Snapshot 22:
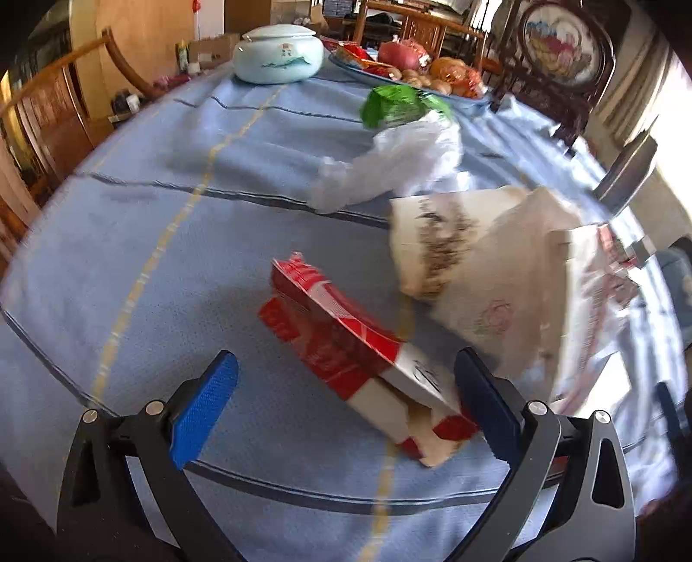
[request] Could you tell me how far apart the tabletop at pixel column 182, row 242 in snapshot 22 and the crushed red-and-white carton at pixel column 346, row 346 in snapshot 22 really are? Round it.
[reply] ~12 cm
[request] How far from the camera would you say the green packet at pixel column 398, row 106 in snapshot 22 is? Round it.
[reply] ~19 cm
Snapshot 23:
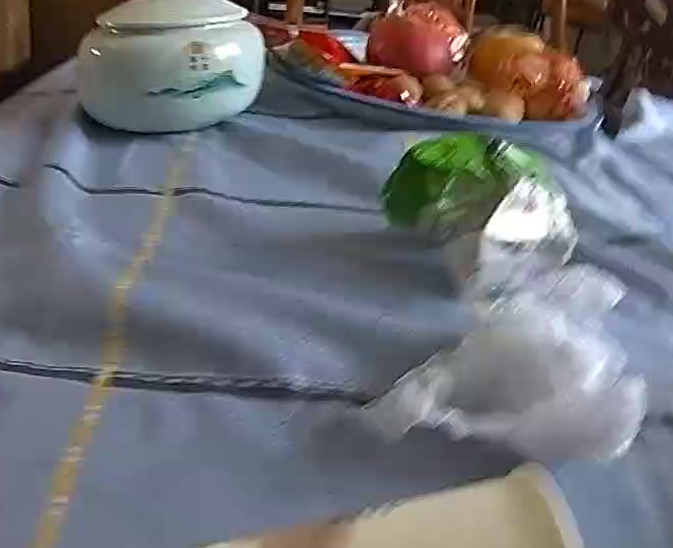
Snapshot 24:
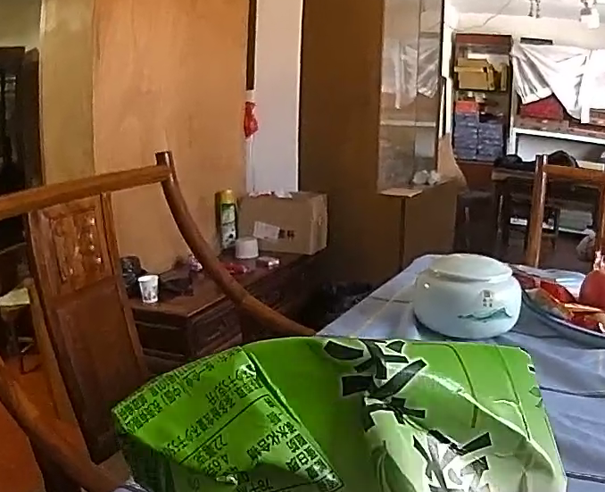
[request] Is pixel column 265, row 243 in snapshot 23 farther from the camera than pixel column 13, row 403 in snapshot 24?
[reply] nope
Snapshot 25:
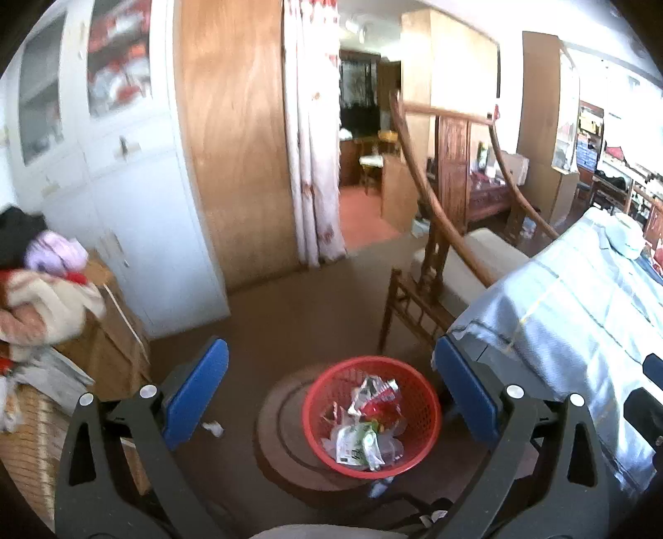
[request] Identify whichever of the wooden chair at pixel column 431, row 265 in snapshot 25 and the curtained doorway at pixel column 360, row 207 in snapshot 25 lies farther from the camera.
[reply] the curtained doorway
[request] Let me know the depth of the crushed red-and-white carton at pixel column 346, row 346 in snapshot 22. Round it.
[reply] ~10 cm
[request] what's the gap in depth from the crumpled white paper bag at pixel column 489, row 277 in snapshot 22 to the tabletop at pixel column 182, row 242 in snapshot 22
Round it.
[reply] ~3 cm
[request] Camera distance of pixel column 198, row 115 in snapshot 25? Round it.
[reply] ~98 cm
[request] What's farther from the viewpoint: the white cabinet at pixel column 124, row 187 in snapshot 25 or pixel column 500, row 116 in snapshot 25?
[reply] pixel column 500, row 116 in snapshot 25
